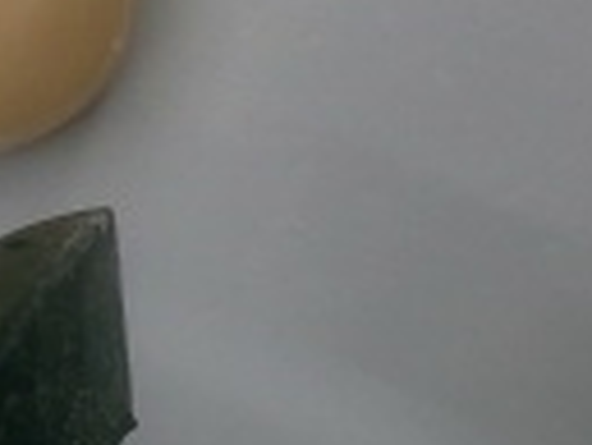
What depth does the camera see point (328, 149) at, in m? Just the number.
0.137

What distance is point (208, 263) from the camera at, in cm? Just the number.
13.6

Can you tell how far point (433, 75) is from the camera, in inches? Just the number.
5.4

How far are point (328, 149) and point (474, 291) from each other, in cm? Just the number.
2.8

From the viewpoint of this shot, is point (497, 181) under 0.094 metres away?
No.

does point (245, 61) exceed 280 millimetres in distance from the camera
No.

